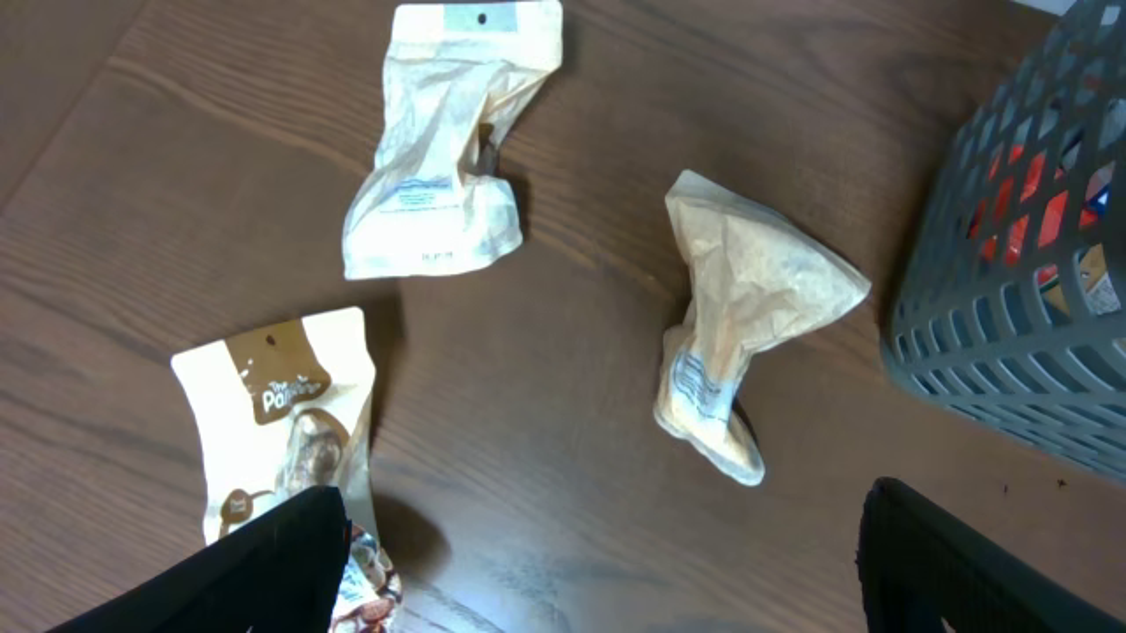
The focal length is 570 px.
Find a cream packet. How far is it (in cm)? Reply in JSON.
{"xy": [776, 287], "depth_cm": 38.4}
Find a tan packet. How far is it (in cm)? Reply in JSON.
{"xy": [278, 380], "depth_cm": 39.4}
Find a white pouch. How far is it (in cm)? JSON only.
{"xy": [475, 53], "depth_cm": 43.3}
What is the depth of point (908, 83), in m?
0.46
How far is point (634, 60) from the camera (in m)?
0.47
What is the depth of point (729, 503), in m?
0.39
